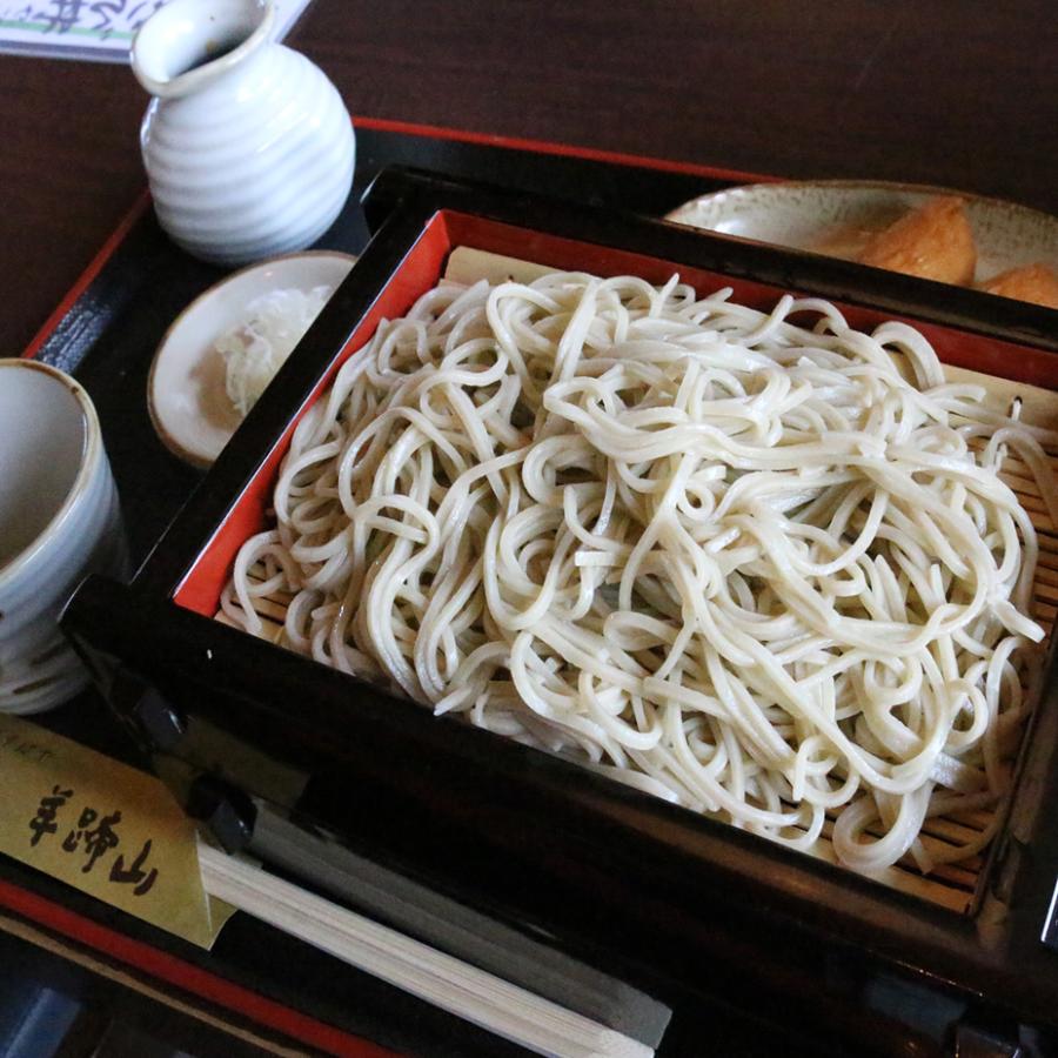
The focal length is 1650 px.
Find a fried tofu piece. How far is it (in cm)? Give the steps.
Position in the image: (928, 243)
Endpoints: (863, 250), (972, 238)
Span in pixels = sqrt((972 - 863)^2 + (250 - 238)^2) = 110 px
Physical span ≈ 3.9 cm
Depth = focal length * physical span / span in pixels = 1650 * 3.9 / 110 = 58.5 cm
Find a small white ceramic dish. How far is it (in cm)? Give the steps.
Position in the image: (199, 359)
Endpoints: (159, 436), (309, 250)
Span in pixels = sqrt((309 - 159)^2 + (436 - 250)^2) = 239 px
Physical span ≈ 9.0 cm
Depth = focal length * physical span / span in pixels = 1650 * 9.0 / 239 = 62.1 cm
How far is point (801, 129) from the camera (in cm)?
70.1
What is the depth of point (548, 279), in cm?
54.1
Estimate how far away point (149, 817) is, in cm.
53.9
